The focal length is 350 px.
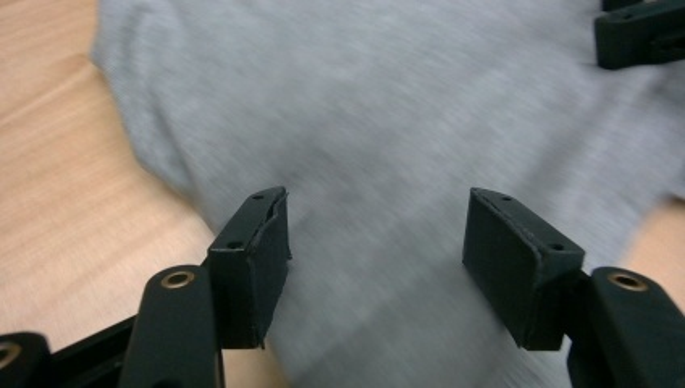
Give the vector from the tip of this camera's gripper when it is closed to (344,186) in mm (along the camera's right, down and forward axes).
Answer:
(-9, -10, 5)

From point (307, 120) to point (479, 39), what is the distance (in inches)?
4.06

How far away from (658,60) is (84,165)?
0.235 metres

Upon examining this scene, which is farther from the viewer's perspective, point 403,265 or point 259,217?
point 403,265

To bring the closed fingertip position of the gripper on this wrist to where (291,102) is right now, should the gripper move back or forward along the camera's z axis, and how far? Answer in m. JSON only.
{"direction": "forward", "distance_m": 0.025}

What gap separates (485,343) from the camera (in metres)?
0.093

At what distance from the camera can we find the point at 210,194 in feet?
0.364

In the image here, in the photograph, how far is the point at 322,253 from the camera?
0.343 feet

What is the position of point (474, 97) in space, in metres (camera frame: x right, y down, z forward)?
(0.058, -0.042, 0.154)

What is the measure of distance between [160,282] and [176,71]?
10.7 cm

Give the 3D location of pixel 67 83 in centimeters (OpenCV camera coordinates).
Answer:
(-11.9, -4.8, 15.0)

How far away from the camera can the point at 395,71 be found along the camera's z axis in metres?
0.159

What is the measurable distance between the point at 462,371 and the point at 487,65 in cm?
13.6

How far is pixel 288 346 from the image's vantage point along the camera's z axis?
0.091 meters

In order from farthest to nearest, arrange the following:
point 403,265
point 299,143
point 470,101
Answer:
point 470,101, point 299,143, point 403,265

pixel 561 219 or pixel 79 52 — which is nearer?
pixel 561 219

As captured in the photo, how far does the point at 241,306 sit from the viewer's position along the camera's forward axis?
69 millimetres

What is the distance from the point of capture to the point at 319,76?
0.491ft

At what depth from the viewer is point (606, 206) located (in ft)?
0.412

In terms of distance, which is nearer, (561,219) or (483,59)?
(561,219)

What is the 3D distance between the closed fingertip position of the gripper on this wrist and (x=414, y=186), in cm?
1.9

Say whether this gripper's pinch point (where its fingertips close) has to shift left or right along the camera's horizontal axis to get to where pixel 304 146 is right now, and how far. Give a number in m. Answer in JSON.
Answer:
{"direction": "left", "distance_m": 0.023}

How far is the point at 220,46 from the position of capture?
0.507ft

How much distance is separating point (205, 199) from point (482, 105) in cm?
11.8

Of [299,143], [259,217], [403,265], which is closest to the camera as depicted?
[259,217]

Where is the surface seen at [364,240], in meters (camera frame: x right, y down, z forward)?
(0.007, 0.014, 0.108)

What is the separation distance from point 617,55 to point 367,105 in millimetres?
113
